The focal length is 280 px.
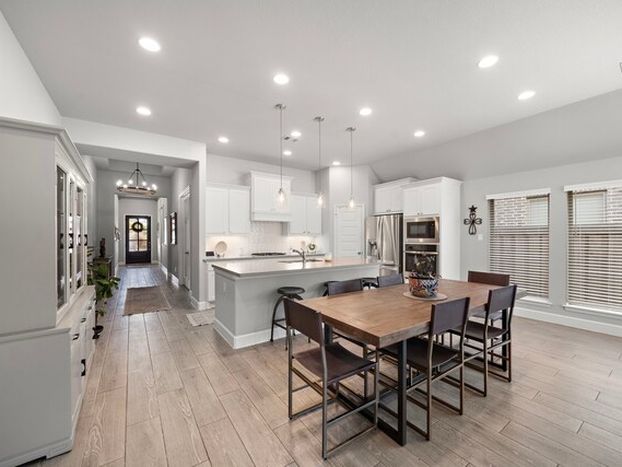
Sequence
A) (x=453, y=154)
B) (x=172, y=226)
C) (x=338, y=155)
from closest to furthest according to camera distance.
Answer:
(x=453, y=154), (x=338, y=155), (x=172, y=226)

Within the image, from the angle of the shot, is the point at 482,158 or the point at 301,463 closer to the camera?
the point at 301,463

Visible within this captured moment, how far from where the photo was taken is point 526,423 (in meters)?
1.93

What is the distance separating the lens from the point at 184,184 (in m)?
6.50

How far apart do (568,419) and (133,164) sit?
920 centimetres

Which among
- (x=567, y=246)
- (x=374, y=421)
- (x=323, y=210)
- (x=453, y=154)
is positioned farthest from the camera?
(x=323, y=210)

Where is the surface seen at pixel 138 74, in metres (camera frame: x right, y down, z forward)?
(-1.73, -1.60, 2.92)

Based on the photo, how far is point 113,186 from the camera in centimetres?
843

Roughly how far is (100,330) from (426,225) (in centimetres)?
531

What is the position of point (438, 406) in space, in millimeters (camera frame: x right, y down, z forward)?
(1031, 1377, 2169)

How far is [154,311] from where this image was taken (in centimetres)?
503

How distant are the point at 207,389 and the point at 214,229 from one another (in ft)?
11.6

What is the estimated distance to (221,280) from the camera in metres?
3.83

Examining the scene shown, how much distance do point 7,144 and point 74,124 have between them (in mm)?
3036

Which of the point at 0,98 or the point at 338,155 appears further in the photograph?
the point at 338,155

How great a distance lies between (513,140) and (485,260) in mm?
2103

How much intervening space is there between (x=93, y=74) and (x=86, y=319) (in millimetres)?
2415

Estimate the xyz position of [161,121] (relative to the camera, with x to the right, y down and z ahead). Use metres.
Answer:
(-2.13, -1.61, 4.15)

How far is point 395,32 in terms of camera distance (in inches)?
85.9

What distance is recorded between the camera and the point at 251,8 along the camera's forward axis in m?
2.01

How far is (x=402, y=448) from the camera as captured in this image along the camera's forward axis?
1752mm

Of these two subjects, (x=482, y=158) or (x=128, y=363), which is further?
(x=482, y=158)

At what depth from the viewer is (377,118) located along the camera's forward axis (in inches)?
152
